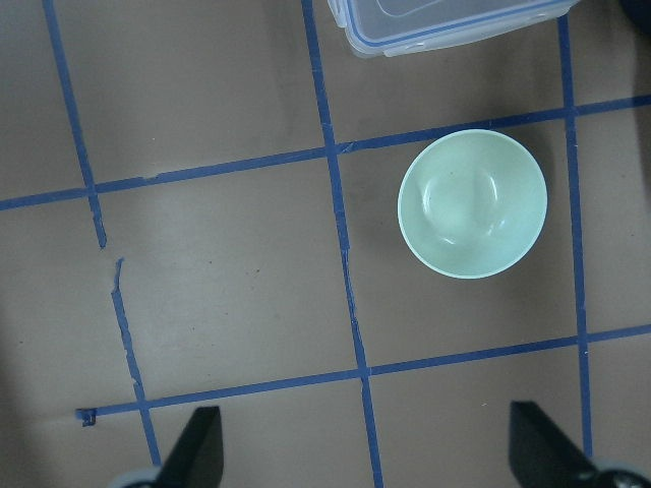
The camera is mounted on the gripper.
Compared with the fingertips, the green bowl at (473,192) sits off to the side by 134mm to the right.
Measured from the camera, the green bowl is 476mm away.
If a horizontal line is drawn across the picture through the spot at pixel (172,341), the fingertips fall below it.
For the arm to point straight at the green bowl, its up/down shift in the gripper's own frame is 74mm up.
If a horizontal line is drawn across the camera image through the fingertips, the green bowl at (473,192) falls above it.
